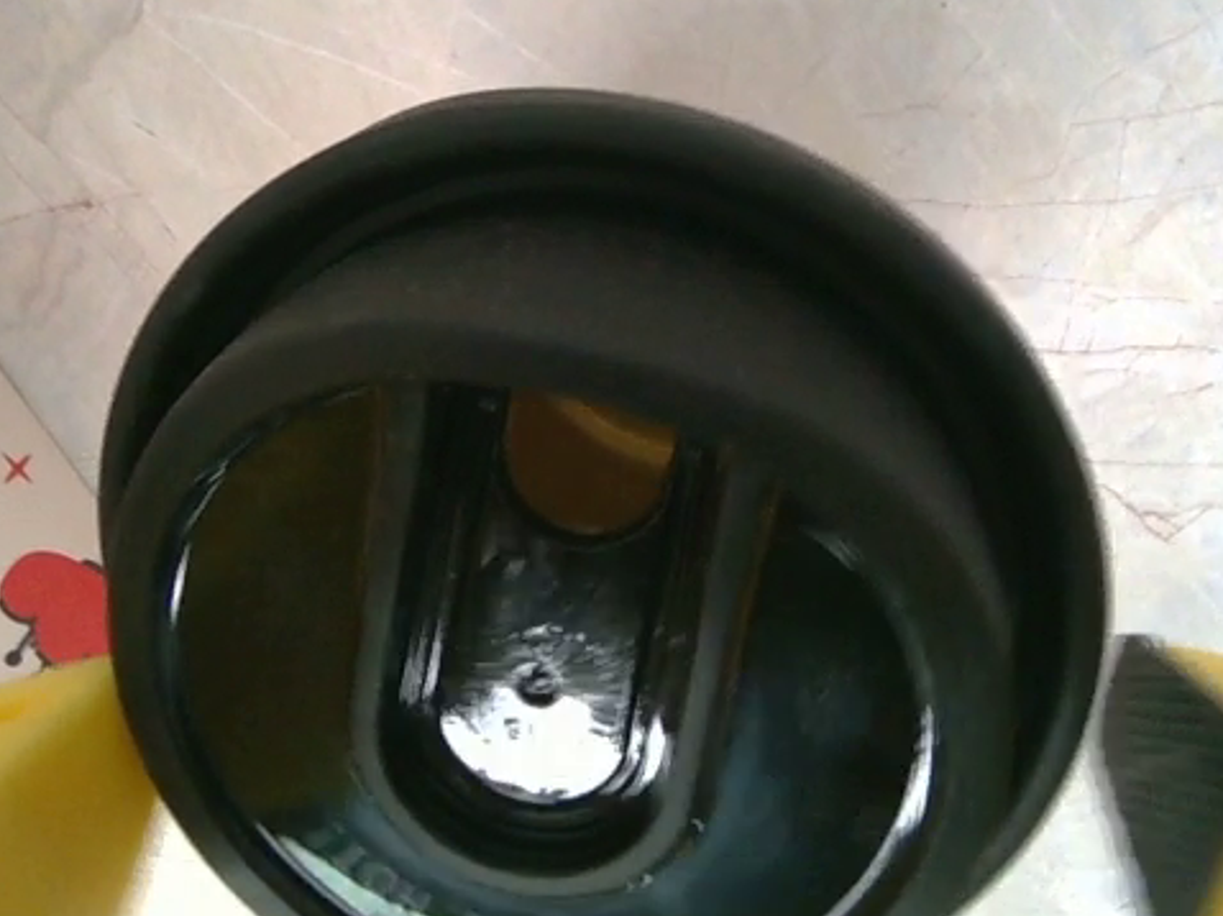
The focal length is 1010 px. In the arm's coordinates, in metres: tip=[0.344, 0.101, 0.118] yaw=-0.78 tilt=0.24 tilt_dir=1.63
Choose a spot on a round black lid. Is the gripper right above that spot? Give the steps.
Round black lid: at (584, 530)
Going straight down, the gripper lands at: (638, 707)
Offset right in the image ~ -0.003 m
Offset up in the image ~ 0.021 m
Image right, in the arm's axes = (cos(yaw), sin(yaw)) = (cos(-0.78), sin(-0.78)) = (0.711, -0.703)
Image up, in the arm's axes = (-sin(yaw), cos(yaw)) = (0.703, 0.711)
Move = offset right * image right + offset up * image up = -0.003 * (0.711, -0.703) + 0.021 * (0.703, 0.711) = (0.013, 0.017) m
New position = tip + move = (0.344, 0.101) + (0.013, 0.017) = (0.357, 0.118) m
Length of the move = sqrt(0.013**2 + 0.017**2) = 0.021 m
Lined up (within 0.02 m)? 0.021 >= 0.02, so no
